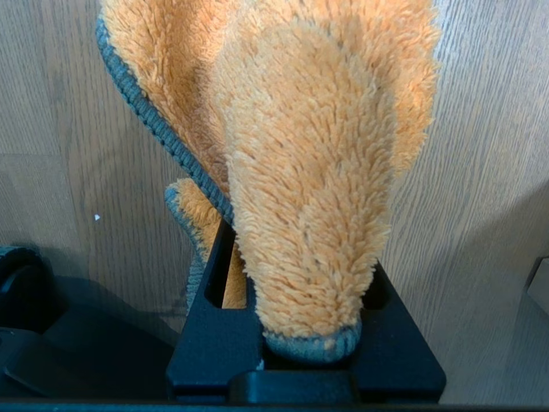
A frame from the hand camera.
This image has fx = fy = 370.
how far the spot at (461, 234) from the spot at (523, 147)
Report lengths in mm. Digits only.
121
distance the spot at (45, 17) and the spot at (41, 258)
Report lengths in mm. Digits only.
309
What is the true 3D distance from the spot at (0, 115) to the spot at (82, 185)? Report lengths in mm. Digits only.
116
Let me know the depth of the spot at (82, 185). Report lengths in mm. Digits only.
446
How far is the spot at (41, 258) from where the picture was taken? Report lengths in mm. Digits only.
494
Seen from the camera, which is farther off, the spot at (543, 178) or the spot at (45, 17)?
spot at (543, 178)
